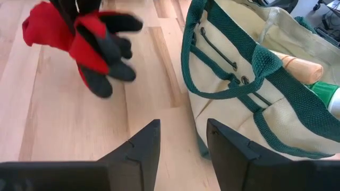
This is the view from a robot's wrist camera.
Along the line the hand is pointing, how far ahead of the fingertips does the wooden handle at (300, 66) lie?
1.5 in
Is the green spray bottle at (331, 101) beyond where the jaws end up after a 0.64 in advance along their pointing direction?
Yep
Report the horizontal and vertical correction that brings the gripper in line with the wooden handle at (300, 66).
Right: 3.6 in and up: 1.2 in
